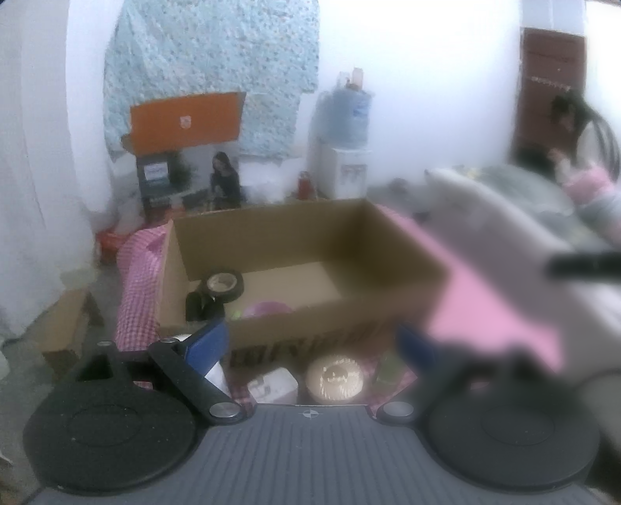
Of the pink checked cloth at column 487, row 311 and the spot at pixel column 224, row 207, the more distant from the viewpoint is the spot at pixel column 224, row 207.
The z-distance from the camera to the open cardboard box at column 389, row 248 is 38.0 cm.
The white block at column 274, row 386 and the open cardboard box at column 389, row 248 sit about 23.0 cm from each other.
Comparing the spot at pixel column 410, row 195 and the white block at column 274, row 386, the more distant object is the spot at pixel column 410, row 195.
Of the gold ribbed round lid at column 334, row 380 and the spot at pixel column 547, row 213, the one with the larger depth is the spot at pixel column 547, row 213.
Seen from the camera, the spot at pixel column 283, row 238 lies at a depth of 42.2 cm.
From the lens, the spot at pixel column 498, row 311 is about 39.6 cm away.
